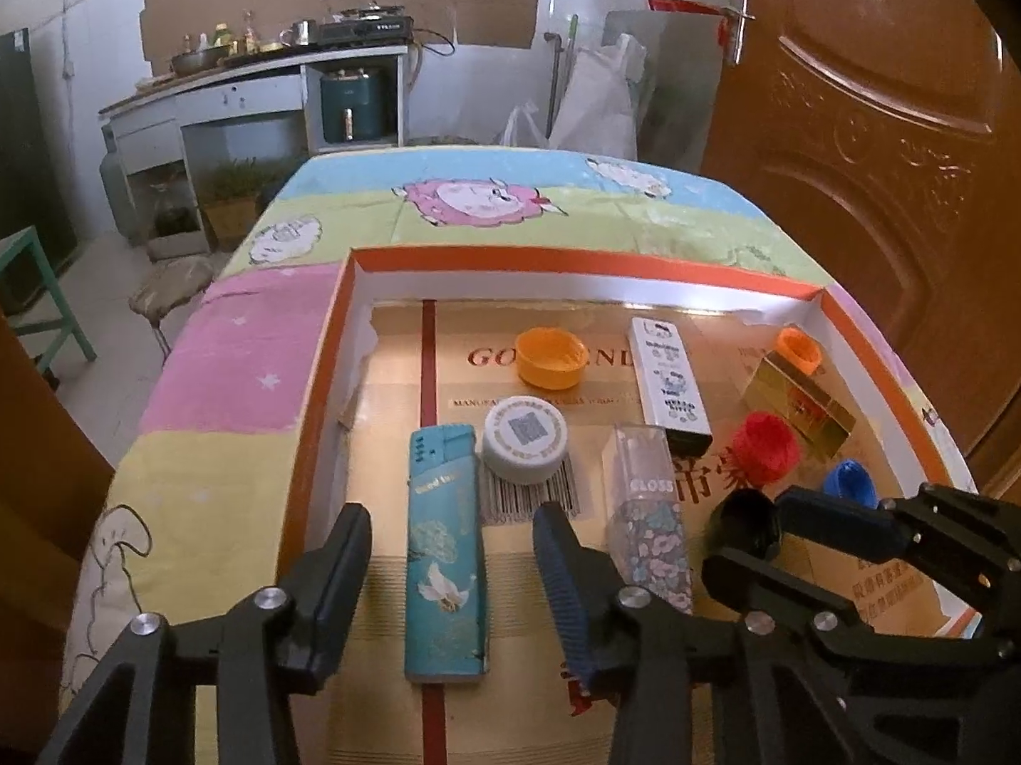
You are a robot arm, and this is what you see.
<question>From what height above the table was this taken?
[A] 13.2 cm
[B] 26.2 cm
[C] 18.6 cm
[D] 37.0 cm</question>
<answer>[A]</answer>
